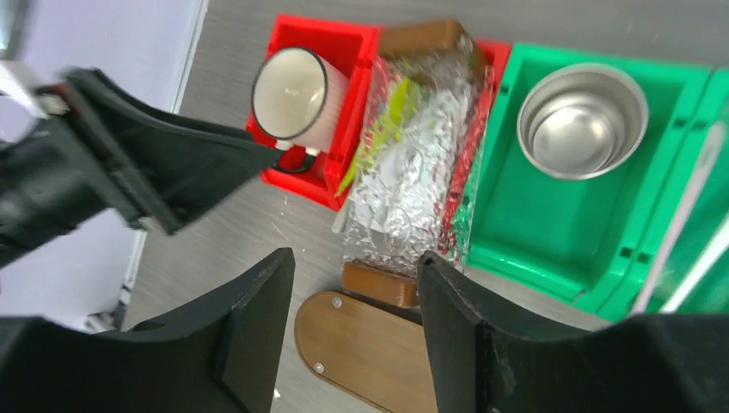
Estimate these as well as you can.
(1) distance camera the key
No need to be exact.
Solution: I don't see any key in this image.
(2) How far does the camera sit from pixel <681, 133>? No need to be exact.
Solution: Somewhere near 233 mm.
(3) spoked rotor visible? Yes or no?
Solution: No.
